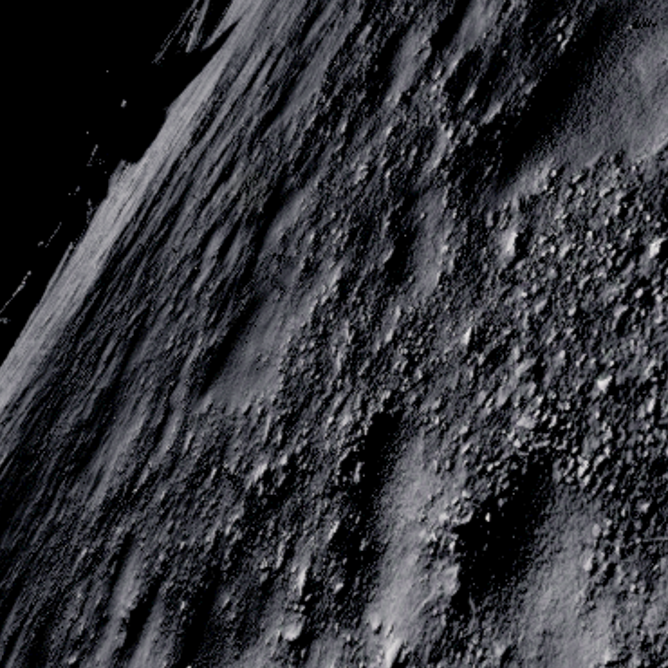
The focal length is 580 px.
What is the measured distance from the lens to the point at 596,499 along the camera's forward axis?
7.42ft

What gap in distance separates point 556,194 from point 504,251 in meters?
0.42

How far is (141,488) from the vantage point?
22.1ft

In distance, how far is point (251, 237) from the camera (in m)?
6.93

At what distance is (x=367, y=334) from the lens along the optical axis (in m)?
4.03

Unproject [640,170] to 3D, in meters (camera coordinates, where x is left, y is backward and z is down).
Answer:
(-1.45, -2.56, -0.77)

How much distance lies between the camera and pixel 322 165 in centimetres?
592

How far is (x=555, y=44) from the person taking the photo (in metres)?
3.39

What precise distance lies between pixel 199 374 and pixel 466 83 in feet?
13.8

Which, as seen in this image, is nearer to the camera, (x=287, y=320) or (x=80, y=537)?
(x=287, y=320)

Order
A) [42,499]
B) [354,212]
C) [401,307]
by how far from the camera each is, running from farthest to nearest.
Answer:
1. [42,499]
2. [354,212]
3. [401,307]

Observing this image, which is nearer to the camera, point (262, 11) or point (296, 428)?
point (296, 428)

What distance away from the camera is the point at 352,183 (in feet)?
16.8

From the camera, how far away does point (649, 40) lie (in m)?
2.75

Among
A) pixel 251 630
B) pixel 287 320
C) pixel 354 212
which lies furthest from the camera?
pixel 287 320

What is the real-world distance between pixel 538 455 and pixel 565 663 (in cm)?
72

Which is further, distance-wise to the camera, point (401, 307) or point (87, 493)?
point (87, 493)

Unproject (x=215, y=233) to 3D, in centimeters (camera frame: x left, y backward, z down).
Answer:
(168, -827, -148)

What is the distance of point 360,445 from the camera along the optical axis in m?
3.68

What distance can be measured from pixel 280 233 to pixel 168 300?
11.3 feet

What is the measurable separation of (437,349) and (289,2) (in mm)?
10557

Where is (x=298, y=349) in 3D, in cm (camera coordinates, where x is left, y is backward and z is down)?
(28, -482, 9)

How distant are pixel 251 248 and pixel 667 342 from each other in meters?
5.21
